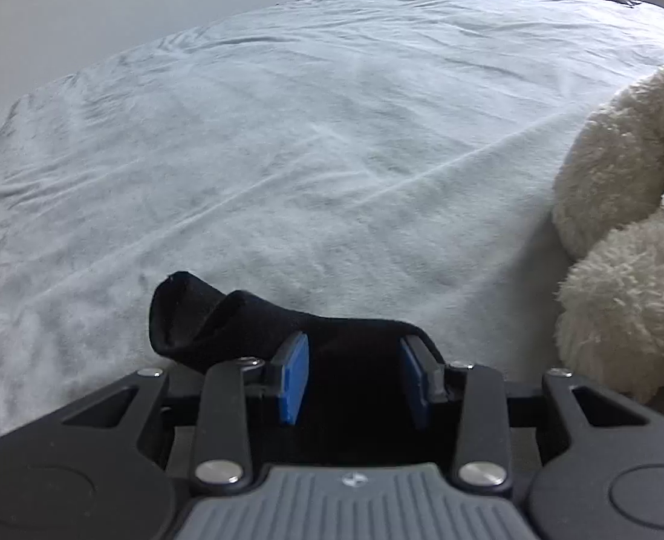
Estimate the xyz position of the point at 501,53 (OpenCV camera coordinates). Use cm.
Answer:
(20.6, -26.0, 47.3)

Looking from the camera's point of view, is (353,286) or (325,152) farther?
(325,152)

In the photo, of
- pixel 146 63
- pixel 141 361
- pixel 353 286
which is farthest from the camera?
pixel 146 63

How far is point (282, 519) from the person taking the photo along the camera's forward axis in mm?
51

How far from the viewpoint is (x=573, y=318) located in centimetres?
16.2

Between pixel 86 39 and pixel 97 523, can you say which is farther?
pixel 86 39

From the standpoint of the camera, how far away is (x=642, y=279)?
14.4cm

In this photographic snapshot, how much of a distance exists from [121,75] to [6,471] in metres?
0.66

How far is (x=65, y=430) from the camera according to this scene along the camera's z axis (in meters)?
0.06

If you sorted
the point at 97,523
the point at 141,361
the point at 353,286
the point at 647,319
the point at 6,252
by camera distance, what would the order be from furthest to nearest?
the point at 6,252 → the point at 353,286 → the point at 141,361 → the point at 647,319 → the point at 97,523

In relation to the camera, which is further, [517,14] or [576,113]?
[517,14]

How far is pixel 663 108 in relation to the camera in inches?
7.22

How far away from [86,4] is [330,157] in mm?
1240

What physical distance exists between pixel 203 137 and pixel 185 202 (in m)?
0.10

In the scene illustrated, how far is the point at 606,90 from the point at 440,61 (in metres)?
0.19

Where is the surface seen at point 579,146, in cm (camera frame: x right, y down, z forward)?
(14.0, -6.8, 22.1)

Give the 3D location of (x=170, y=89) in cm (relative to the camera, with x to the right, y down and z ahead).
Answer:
(-19.7, -21.2, 48.4)

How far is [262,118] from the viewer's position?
1.273 feet

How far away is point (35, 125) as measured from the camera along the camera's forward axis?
1.609 ft

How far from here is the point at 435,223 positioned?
24.9 centimetres

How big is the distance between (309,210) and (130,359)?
0.14m

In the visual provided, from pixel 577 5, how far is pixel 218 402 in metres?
0.97

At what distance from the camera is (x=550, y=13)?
62.8cm
